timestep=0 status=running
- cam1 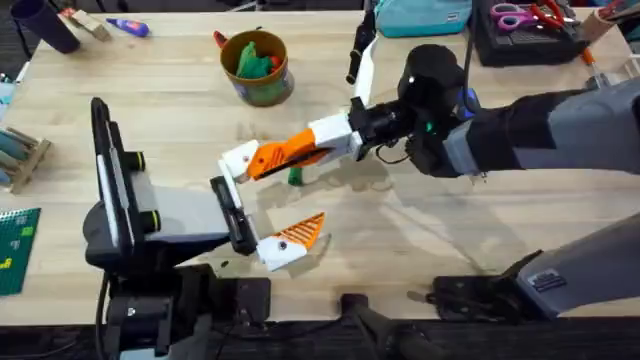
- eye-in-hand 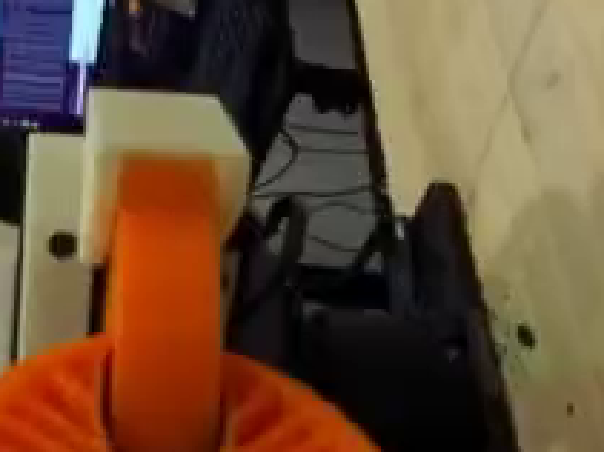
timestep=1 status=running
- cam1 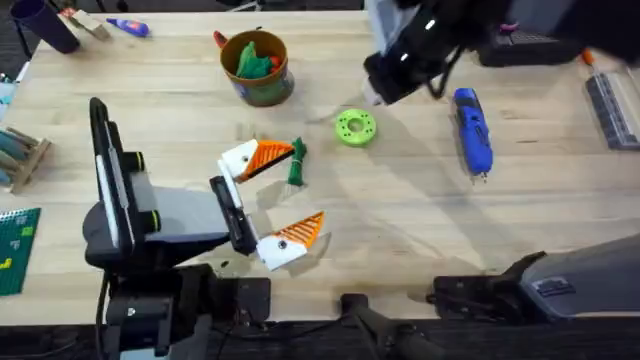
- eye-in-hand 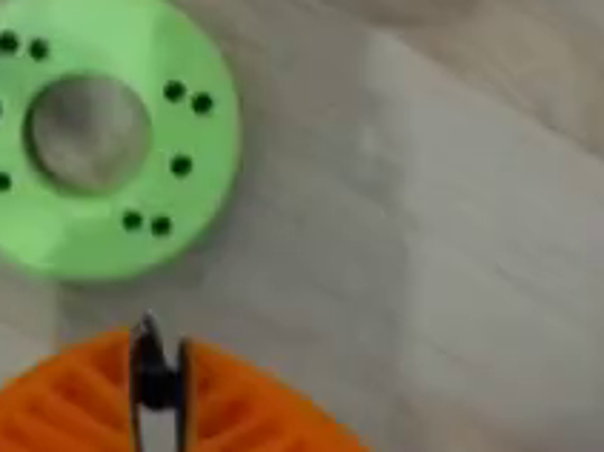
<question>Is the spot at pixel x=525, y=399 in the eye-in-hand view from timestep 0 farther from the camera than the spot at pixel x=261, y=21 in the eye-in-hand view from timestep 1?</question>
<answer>Yes</answer>
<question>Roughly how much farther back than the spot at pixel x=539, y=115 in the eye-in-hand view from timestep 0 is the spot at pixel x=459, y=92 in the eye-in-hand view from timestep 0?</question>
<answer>About 8.4 cm</answer>
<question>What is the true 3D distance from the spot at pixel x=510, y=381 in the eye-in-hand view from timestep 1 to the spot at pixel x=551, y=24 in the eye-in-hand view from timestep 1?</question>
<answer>About 11.5 cm</answer>
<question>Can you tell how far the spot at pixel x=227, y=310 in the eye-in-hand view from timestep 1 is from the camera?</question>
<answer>About 33.7 cm</answer>
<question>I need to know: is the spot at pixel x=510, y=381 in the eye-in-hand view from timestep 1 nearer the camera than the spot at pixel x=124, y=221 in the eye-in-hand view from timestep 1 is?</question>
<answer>No</answer>
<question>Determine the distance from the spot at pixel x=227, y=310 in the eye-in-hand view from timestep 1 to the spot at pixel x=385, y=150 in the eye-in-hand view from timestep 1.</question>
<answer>About 7.0 cm</answer>
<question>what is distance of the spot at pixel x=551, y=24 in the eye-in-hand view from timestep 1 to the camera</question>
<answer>About 33.4 cm</answer>
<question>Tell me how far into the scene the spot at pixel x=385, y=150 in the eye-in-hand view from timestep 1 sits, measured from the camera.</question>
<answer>About 33.4 cm</answer>
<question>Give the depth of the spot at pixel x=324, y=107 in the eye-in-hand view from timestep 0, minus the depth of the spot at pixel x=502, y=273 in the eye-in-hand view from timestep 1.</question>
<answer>75.5 cm</answer>
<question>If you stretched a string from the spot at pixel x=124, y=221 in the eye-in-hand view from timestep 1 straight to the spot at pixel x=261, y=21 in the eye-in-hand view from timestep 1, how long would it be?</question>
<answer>About 7.2 cm</answer>
